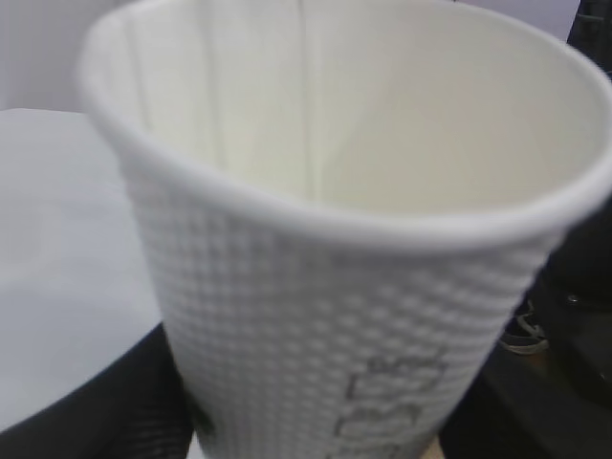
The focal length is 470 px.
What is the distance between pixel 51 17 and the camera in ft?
1.65

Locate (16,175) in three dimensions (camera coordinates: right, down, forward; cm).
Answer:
(-26.9, -3.8, 43.6)

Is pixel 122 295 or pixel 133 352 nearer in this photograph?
pixel 133 352

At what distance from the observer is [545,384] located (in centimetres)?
8.2

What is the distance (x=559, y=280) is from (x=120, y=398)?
0.30m

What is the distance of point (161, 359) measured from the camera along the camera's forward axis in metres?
0.09

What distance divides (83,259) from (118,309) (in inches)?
2.36

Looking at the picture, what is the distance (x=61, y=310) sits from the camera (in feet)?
1.07

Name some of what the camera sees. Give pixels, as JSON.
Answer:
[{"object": "paper cup", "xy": [315, 307]}]

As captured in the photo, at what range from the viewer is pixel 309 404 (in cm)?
7.4

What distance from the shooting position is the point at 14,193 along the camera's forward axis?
0.41 metres

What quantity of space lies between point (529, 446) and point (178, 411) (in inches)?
2.60

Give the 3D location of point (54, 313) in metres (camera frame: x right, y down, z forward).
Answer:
(-0.174, 0.066, 0.323)

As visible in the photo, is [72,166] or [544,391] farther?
[72,166]

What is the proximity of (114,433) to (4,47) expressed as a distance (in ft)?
1.87

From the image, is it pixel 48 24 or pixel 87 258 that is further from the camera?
pixel 48 24

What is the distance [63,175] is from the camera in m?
0.45

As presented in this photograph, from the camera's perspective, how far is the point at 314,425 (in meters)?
0.08
